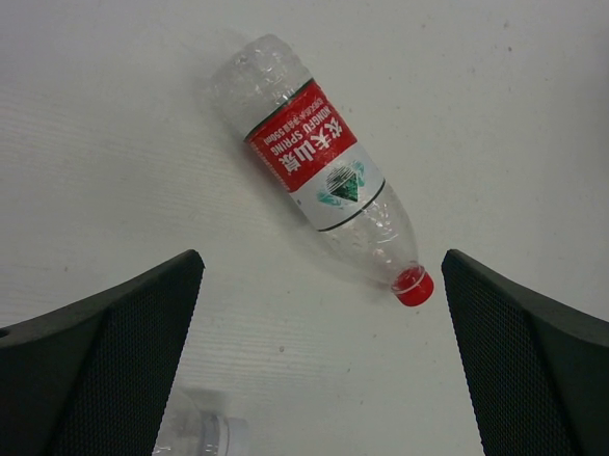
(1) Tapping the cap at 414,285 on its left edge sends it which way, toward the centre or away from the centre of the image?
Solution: away from the centre
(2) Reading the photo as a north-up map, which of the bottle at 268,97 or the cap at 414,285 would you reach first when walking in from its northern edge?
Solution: the bottle
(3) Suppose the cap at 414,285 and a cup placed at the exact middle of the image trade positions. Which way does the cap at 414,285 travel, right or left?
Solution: left
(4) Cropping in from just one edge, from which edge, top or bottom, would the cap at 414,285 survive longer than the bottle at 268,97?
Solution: top
